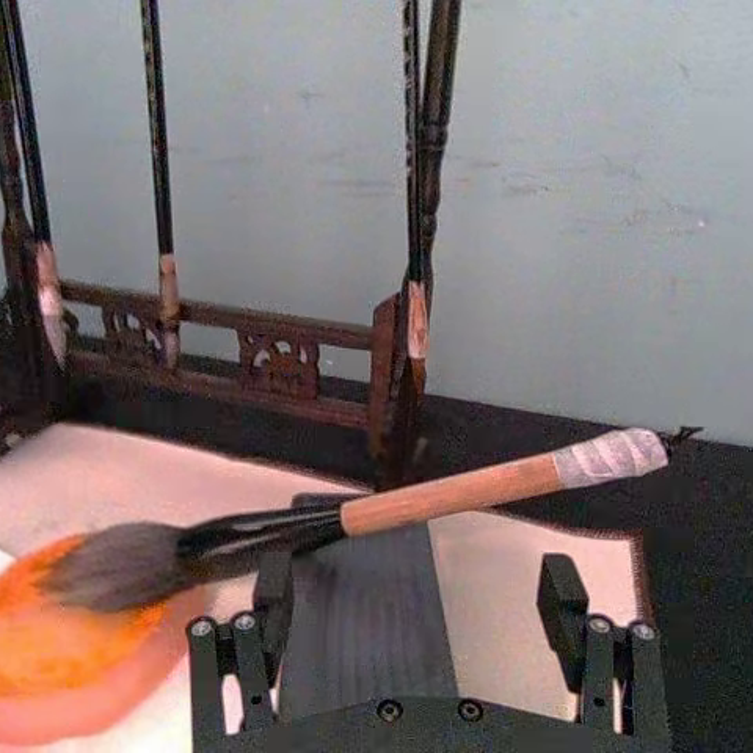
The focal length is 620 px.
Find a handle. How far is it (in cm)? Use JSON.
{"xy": [628, 454], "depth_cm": 19.4}
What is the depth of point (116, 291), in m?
0.368
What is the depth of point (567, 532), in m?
0.342
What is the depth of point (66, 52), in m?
0.490
